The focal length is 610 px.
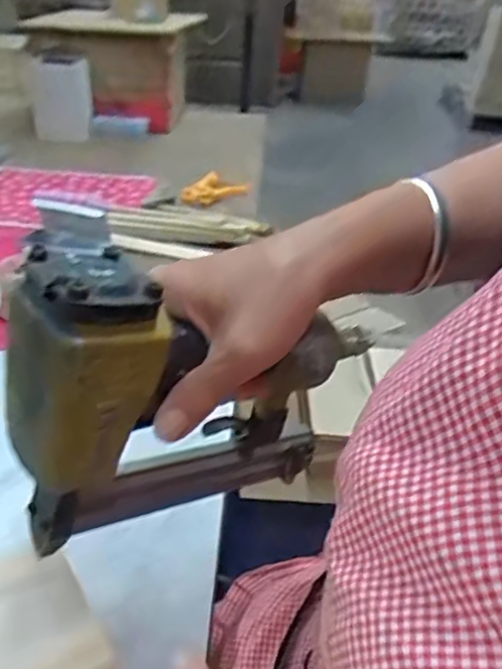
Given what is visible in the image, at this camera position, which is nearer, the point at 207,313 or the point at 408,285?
the point at 207,313

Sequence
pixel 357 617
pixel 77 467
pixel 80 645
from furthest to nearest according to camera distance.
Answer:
pixel 80 645 → pixel 77 467 → pixel 357 617

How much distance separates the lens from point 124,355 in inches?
10.13

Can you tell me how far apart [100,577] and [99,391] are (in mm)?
206

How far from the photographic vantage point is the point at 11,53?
2.29 m

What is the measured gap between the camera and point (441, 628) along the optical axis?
0.18 meters

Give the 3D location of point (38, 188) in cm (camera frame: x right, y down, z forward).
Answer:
(-39.4, -26.1, 116.5)

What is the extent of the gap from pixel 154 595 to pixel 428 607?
0.26m

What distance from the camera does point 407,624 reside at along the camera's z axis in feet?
0.61

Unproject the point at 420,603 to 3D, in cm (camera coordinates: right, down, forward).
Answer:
(5.4, 8.5, 18.8)

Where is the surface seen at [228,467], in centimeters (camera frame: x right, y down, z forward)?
(-1.5, 8.8, 39.3)

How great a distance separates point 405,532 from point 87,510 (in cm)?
18.7

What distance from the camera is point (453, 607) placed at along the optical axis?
17.8 centimetres

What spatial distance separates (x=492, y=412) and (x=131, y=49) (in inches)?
61.18

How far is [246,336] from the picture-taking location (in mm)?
301

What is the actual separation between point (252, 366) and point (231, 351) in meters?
0.01

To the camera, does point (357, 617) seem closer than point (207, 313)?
Yes

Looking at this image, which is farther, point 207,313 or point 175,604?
point 175,604

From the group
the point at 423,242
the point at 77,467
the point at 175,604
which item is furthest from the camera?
the point at 175,604

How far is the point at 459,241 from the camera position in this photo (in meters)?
0.36

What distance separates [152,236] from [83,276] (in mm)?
719

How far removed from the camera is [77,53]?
145.2cm

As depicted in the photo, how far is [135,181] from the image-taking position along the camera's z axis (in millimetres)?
1223
